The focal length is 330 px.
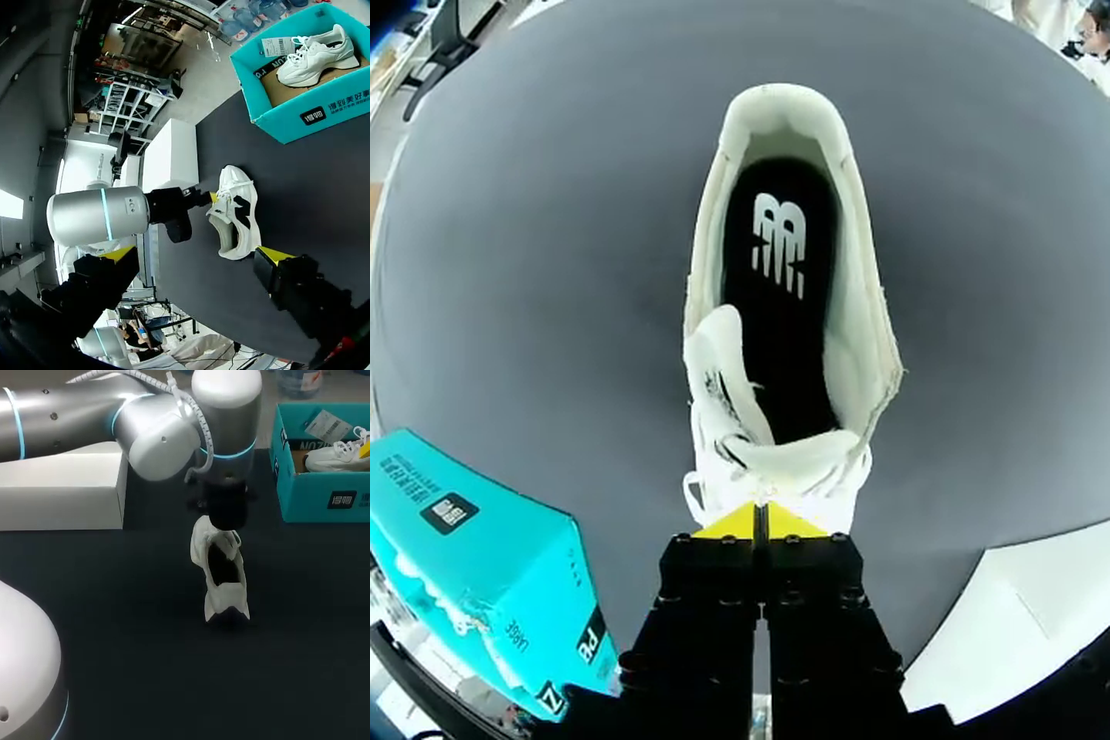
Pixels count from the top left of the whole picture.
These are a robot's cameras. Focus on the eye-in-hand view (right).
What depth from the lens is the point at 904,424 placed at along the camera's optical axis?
0.692 ft

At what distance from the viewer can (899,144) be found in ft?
0.586

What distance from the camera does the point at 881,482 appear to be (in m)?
0.220

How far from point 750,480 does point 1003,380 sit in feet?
0.710

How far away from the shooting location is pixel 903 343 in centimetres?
20.3

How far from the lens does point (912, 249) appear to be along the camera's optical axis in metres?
0.192

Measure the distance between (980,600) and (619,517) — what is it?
35.3 cm

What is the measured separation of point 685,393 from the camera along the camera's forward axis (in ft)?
0.747

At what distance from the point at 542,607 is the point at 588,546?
8.9 centimetres

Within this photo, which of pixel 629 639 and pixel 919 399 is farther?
pixel 629 639

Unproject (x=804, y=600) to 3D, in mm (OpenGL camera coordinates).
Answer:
(14, -54, -61)

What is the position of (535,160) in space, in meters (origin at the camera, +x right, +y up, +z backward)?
(-0.197, 0.198, -0.216)

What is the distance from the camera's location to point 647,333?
22.5 centimetres

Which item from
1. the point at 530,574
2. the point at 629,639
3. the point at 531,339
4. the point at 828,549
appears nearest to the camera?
the point at 828,549

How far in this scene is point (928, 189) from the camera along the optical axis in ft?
0.597

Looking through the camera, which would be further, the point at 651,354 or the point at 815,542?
the point at 651,354

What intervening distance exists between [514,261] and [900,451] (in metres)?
0.360

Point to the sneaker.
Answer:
[866, 363]
